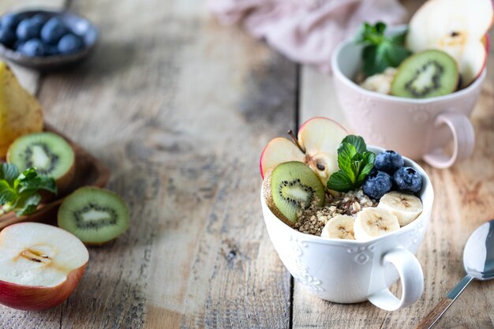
larger camera distance the spot at pixel (261, 136) or the apple slice at (308, 147) ... the spot at pixel (261, 136)
depth reading for the green mint garnish at (380, 48) ... 34.7 inches
the pink ceramic mug at (406, 114) depth (from camera) ... 33.0 inches
the spot at pixel (188, 54) vs the white ceramic mug at (357, 259) nearer ... the white ceramic mug at (357, 259)
